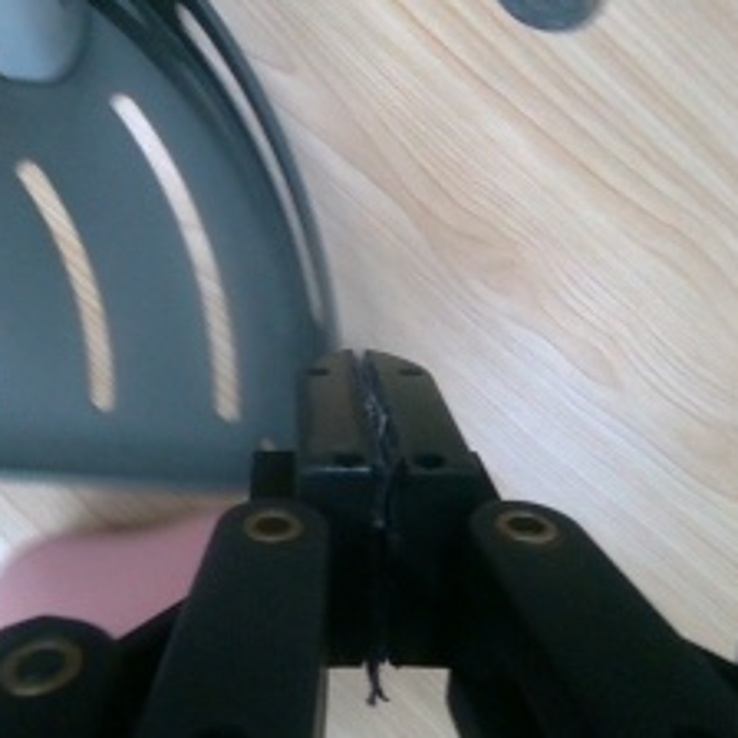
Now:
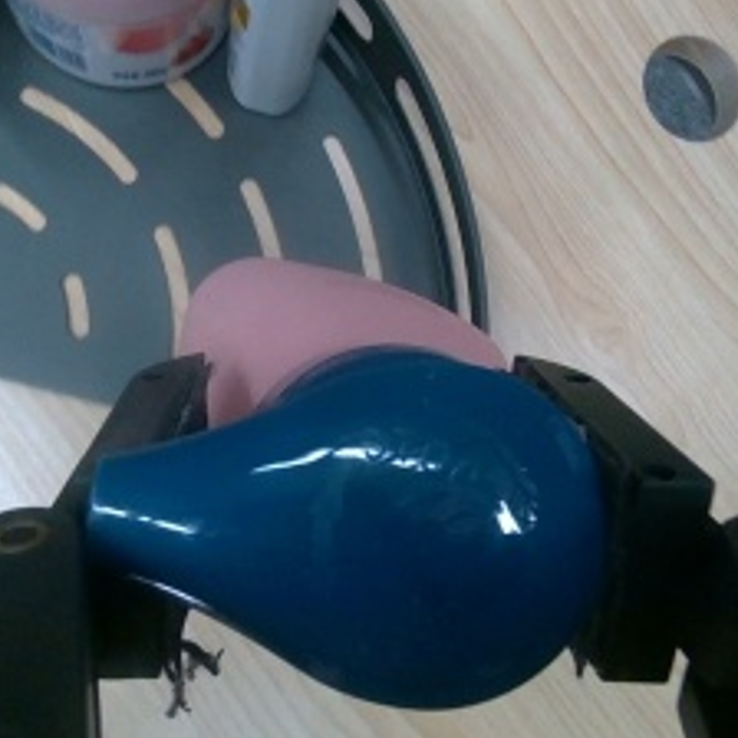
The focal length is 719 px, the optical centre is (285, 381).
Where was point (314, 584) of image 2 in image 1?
moved
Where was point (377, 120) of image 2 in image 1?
[173, 66]
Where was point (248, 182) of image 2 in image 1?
[27, 166]
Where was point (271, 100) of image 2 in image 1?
[33, 61]
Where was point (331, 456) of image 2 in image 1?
moved
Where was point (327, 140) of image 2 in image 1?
[117, 99]
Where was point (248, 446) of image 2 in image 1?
moved
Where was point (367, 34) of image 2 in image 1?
out of view
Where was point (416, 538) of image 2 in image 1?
moved
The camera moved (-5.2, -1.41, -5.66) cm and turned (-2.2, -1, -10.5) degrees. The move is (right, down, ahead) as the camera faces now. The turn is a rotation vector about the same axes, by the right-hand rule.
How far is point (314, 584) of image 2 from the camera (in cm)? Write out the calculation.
Match in image 1: it moved, so can't triangulate
Depth by eye ≈ 7.4 cm
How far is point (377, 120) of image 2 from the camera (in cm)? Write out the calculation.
Match in image 1: (173, 66)
Lens distortion: small
Without the rotation = (173, 66) rotated by (2.2, 1, 10.5) degrees = (247, 19)
Shift in x = 247 - 377 = -130 px
Pixels from centre = 247 - 285 = -38 px
Depth = (focal length × move right - pixels from centre × move ahead) / shift = (719 × (-5.2) - (-38) × (-5.66)) / (-130) = (-3738.8 - 215.08) / (-130) = -3953.88 / (-130) = 30.4 cm
